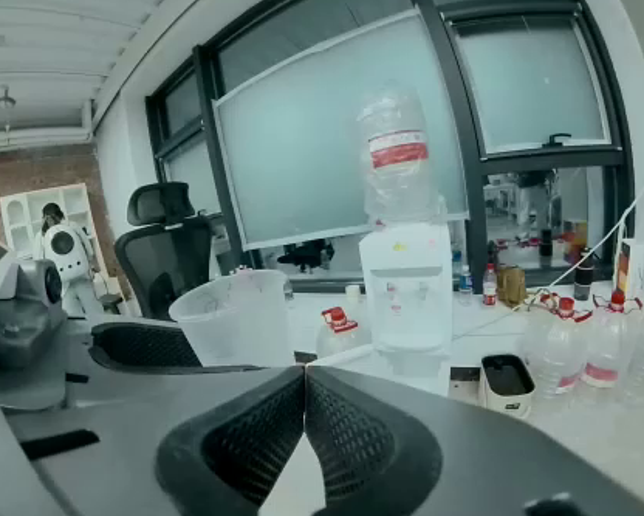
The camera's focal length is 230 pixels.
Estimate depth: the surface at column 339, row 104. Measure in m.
1.2 meters.

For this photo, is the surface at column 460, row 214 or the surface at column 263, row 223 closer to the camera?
The surface at column 460, row 214.

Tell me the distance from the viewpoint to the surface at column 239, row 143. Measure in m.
1.6 meters.

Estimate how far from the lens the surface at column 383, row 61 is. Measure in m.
1.1 meters.

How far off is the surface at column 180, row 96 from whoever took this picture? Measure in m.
1.8 meters.

